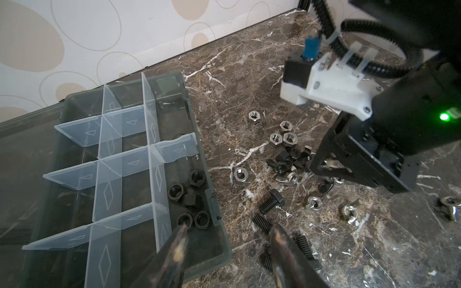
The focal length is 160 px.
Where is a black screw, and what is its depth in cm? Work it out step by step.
Pixel: (276, 200)
Edges: (259, 206), (281, 195)
Size in the image = √((281 - 259)² + (206 - 195)²) = 25 px
Physical size ≈ 3.3 cm
Depth = focal length · physical size / size in the image = 160 · 3.3 / 25 = 21.1 cm
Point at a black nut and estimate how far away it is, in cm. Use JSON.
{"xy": [197, 178], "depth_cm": 24.1}
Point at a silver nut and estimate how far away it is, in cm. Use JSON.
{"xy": [290, 138], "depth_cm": 28.6}
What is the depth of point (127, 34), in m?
0.364
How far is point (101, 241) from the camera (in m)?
0.174
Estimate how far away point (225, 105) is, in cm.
33.1
